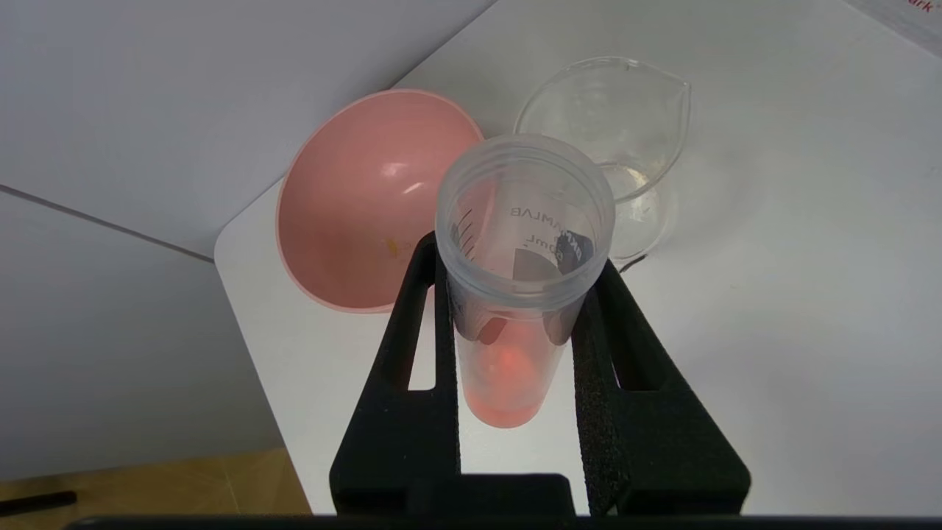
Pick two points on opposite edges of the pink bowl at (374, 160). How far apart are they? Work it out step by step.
Actual size ~ 14.8 cm
Edges: (310, 295), (419, 90)
Size in pixels = sqrt((419 - 310)**2 + (295 - 90)**2) = 232 px
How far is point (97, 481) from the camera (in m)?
1.387
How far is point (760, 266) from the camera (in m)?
0.282
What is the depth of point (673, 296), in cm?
29.4
